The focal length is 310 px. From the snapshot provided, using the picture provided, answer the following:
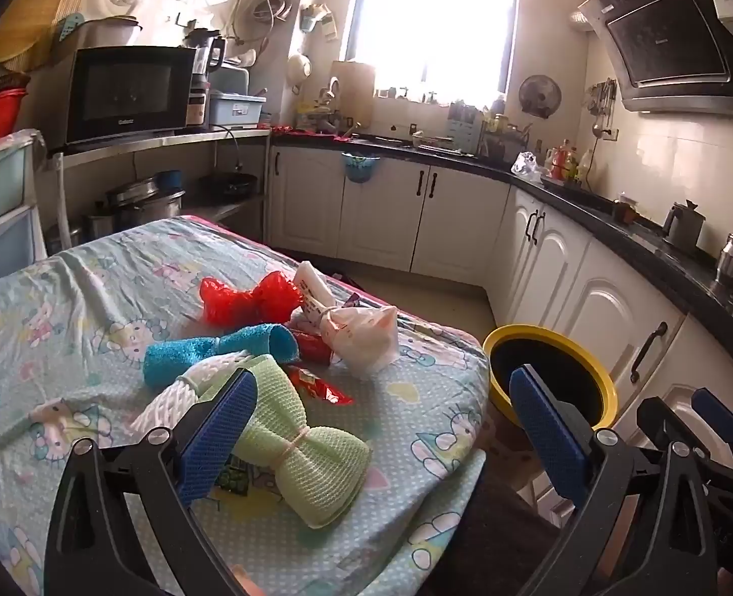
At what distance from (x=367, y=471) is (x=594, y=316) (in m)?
0.638

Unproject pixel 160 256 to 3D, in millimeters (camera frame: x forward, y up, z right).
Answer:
(482, 74, -385)

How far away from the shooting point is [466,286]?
166.4 cm

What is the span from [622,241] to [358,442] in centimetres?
60.9

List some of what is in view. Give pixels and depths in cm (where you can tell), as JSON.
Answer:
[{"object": "white plastic bag", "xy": [364, 335], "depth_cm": 30.1}, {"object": "microwave", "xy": [128, 94]}, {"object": "red net", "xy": [250, 300]}, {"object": "light green foam net", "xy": [298, 446]}, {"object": "white net", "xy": [174, 400]}, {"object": "blue foam net", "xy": [217, 348]}]

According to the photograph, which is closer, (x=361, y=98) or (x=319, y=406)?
(x=319, y=406)

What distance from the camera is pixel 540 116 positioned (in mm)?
1523

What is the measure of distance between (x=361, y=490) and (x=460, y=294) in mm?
1579

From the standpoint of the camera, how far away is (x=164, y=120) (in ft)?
2.088

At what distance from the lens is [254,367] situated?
0.233m

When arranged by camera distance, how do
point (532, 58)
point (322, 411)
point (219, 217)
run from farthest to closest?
point (532, 58) > point (219, 217) > point (322, 411)

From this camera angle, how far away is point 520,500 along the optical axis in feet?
0.796

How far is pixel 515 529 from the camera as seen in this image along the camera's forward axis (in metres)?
0.203

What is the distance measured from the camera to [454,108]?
1.650 m

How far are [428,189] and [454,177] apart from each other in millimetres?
143

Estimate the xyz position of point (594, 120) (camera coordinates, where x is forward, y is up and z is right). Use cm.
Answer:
(126.4, 107.3, 137.7)

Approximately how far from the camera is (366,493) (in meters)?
0.209

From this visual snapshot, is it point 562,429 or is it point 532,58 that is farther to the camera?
point 532,58
